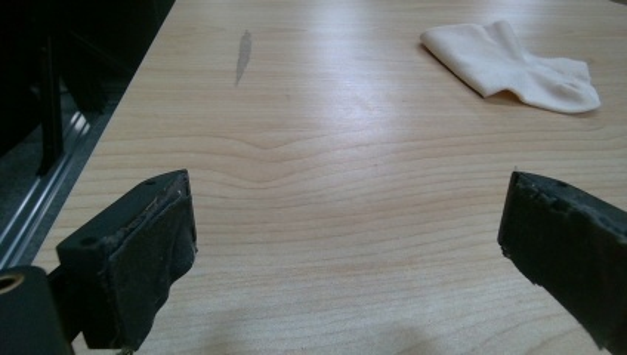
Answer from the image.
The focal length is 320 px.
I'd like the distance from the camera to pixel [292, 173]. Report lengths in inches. About 6.5 inches
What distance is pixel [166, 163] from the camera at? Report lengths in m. About 0.164 metres
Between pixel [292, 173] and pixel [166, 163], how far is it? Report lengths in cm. About 6.5 centimetres
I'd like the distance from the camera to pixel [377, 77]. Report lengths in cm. About 23.7 centimetres
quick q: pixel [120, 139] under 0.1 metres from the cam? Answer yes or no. No
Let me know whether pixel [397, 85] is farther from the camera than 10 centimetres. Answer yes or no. Yes
